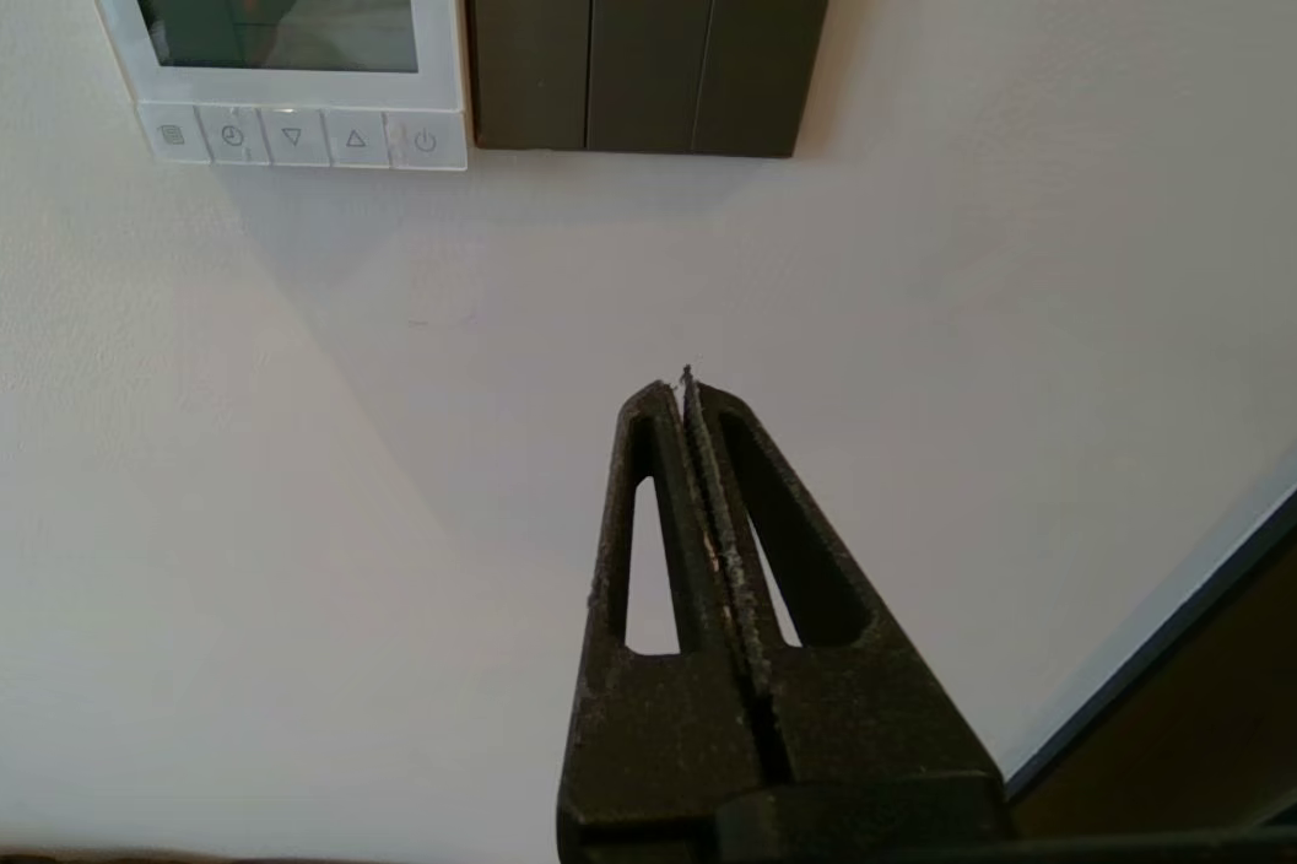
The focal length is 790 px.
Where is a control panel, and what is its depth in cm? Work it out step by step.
Pixel: (297, 75)
Edges: (129, 85), (465, 85)
Apparent size = 465 − 129 = 336 px
True size ≈ 8.4 cm
Distance from the camera = focal length × true size / apparent size = 790 × 8.4 / 336 = 19.8 cm
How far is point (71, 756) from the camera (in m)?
0.500
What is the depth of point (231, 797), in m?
0.539
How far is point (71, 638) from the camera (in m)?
0.413
